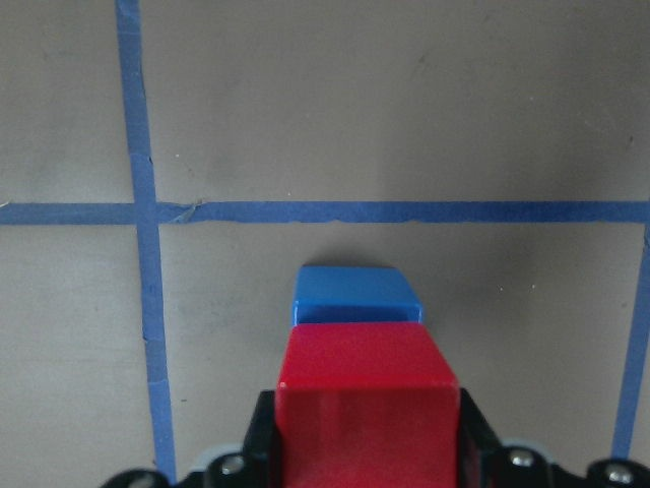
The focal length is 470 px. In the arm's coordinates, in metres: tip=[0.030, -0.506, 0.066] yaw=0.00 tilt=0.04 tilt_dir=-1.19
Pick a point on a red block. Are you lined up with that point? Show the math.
Red block: at (369, 395)
Where the gripper would land: (361, 414)
Offset right in the picture ≈ 0.000 m
Offset up in the picture ≈ 0.019 m
Picture right, in the arm's axes = (cos(yaw), sin(yaw)) = (cos(0.00), sin(0.00)) = (1.000, 0.000)
Picture up, in the arm's axes = (-sin(yaw), cos(yaw)) = (0.000, 1.000)
Move = offset right · picture right + offset up · picture up = 0.000 · (1.000, 0.000) + 0.019 · (0.000, 1.000) = (0.000, 0.019) m
New position = tip + move = (0.030, -0.506) + (0.000, 0.019) = (0.030, -0.487) m
Length of the move = √(0.000² + 0.019²) = 0.019 m
Lined up (within 0.02 m)? 0.019 < 0.02, so yes
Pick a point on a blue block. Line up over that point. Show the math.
Blue block: at (332, 294)
Where the gripper would land: (361, 414)
Offset right in the picture ≈ -0.008 m
Offset up in the picture ≈ 0.034 m
Picture right, in the arm's axes = (cos(yaw), sin(yaw)) = (cos(0.00), sin(0.00)) = (1.000, 0.000)
Picture up, in the arm's axes = (-sin(yaw), cos(yaw)) = (0.000, 1.000)
Move = offset right · picture right + offset up · picture up = -0.008 · (1.000, 0.000) + 0.034 · (0.000, 1.000) = (-0.008, 0.034) m
New position = tip + move = (0.030, -0.506) + (-0.008, 0.034) = (0.022, -0.472) m
Length of the move = √((-0.008)² + 0.034²) = 0.035 m
Lined up before the move (within 0.02 m)? 0.035 ≥ 0.02, so no
